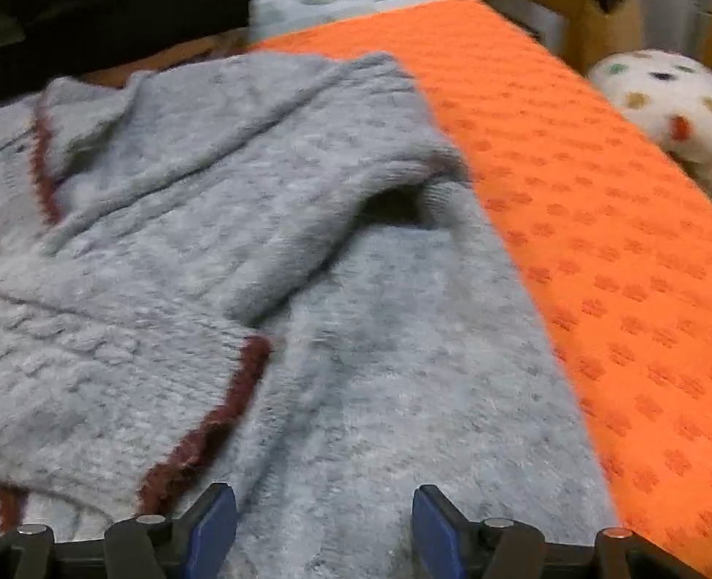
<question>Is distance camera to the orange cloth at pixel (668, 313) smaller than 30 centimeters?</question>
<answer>yep</answer>
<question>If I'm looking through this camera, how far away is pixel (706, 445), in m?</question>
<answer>0.195 meters</answer>
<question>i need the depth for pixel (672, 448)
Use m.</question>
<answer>0.198 meters</answer>
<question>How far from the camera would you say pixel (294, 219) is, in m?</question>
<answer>0.248 meters</answer>
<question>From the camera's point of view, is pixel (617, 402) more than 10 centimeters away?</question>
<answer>yep</answer>
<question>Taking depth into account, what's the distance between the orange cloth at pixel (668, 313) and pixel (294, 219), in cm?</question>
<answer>19.0 centimeters</answer>
